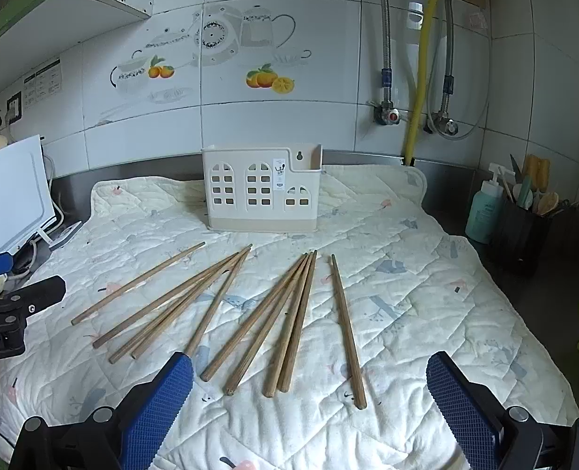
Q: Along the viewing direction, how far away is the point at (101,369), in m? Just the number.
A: 0.218
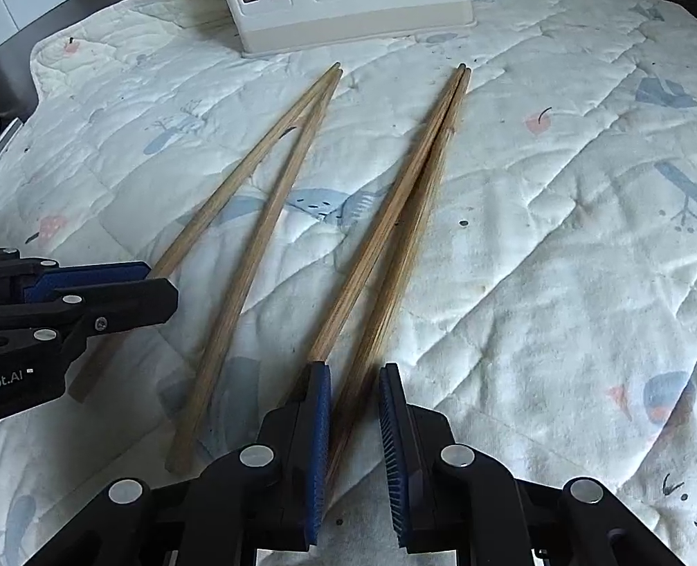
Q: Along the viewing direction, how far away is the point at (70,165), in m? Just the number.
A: 0.272
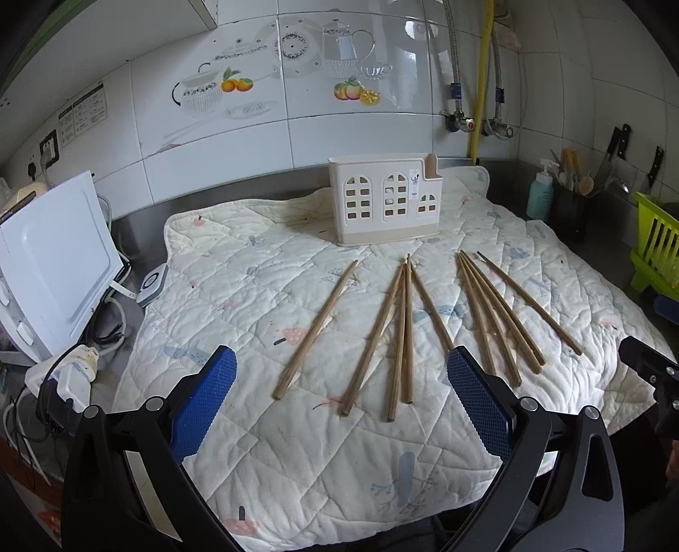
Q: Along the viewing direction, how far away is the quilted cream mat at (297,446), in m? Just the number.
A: 0.174
